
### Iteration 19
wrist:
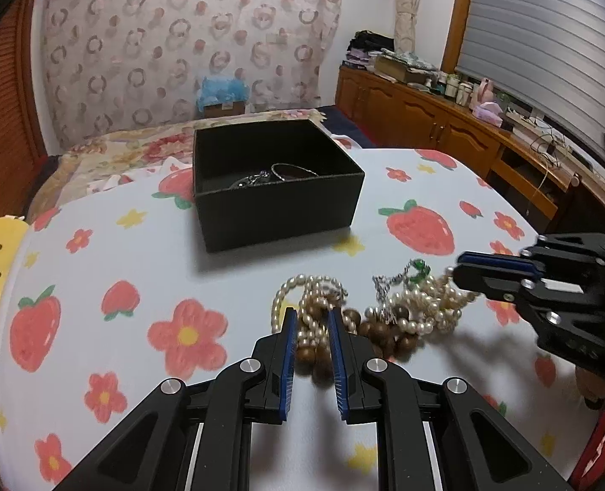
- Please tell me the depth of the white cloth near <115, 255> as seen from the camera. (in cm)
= 18.7
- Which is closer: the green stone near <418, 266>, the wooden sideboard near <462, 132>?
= green stone
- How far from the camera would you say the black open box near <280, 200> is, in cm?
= 18.5

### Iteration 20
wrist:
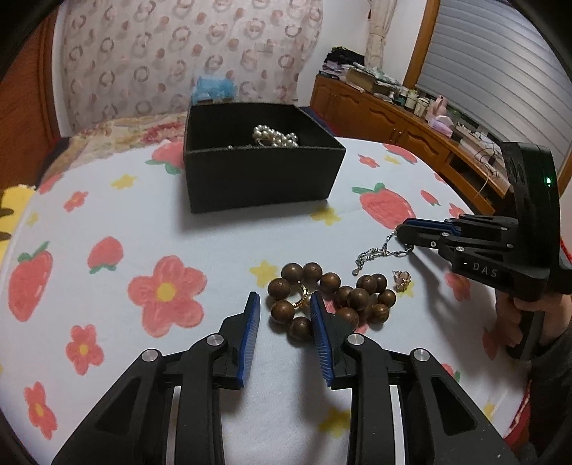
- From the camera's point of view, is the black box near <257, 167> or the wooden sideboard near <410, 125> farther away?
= wooden sideboard
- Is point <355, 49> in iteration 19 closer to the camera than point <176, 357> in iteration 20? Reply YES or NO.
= NO
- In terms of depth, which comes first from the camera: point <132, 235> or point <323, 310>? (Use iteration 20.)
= point <323, 310>
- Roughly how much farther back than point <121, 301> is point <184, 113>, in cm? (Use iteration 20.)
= 89.8
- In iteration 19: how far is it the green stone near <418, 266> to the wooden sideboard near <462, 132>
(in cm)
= 132.1
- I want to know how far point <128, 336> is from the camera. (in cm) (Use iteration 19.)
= 14.1
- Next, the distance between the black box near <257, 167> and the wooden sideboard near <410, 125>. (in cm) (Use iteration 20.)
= 142.7
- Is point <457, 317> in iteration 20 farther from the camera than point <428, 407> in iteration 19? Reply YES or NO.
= YES
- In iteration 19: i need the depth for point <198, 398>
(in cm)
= 6.9
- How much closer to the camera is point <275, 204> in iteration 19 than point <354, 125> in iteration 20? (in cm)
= 135.4
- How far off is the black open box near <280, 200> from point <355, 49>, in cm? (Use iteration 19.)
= 224.0
